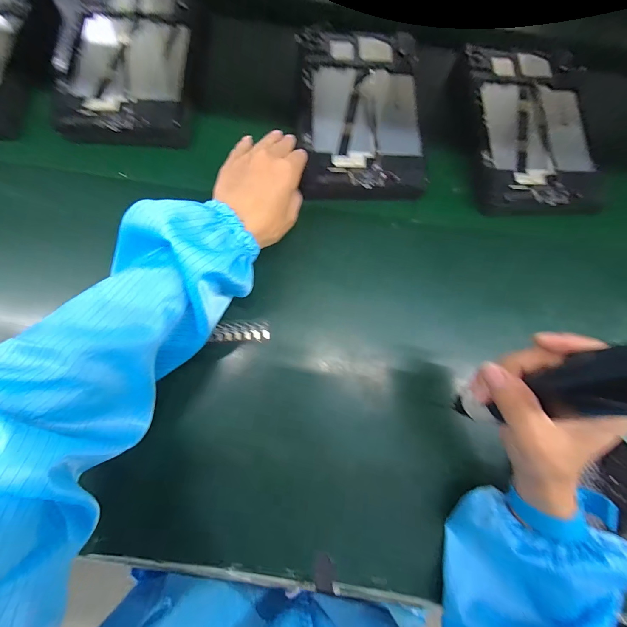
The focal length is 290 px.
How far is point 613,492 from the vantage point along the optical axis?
0.29 m

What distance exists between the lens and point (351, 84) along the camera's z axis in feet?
1.23

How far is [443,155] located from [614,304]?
26.7cm

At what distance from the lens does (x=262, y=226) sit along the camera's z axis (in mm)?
262

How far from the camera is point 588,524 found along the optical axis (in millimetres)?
220

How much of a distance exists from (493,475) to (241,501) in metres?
0.27

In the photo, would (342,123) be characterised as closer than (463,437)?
No

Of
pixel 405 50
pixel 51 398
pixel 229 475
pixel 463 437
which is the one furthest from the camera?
pixel 405 50

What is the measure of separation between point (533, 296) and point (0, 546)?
0.48 m

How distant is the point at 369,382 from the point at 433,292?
133mm

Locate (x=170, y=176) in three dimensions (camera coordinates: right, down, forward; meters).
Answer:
(-0.185, -0.179, 0.380)

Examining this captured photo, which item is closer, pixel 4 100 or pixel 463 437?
pixel 463 437

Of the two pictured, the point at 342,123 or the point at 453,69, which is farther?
the point at 453,69

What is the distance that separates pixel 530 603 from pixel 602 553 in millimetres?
73

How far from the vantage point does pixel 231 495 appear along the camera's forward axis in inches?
13.40

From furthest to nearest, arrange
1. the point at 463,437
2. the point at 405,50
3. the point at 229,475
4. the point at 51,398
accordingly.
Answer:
the point at 405,50 > the point at 229,475 > the point at 463,437 > the point at 51,398

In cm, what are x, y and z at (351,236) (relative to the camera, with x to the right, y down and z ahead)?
(4.6, -9.2, 34.9)

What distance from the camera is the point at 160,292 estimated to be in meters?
0.22

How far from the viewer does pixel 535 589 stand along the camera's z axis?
22.6 cm

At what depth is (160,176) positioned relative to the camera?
0.38 meters

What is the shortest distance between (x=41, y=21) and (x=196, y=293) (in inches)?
19.60

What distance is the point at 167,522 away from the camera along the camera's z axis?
1.019ft

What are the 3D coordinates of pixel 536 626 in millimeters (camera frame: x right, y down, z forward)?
(167, 235, 219)
